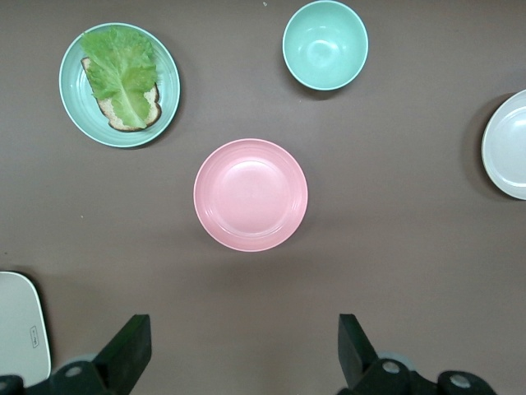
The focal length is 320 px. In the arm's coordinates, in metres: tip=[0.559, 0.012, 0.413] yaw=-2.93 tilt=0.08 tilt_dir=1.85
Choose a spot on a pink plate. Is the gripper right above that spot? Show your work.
Pink plate: pixel (251, 195)
Where the gripper would land: (258, 197)
Error right in the picture ≈ -0.014 m
Error up in the picture ≈ 0.005 m
Picture right, in the arm's axes = (cos(yaw), sin(yaw)) = (cos(-2.93), sin(-2.93)) = (-0.978, -0.210)
Picture up, in the arm's axes = (-sin(yaw), cos(yaw)) = (0.210, -0.978)
Move = error right × picture right + error up × picture up = -0.014 × (-0.978, -0.210) + 0.005 × (0.210, -0.978) = (0.015, -0.002) m
Target = tip + move = (0.559, 0.012) + (0.015, -0.002) = (0.574, 0.010) m
Length of the move = √(0.015² + (-0.002)²) = 0.015 m
Lined up (within 0.02 m)? 0.015 < 0.02, so yes
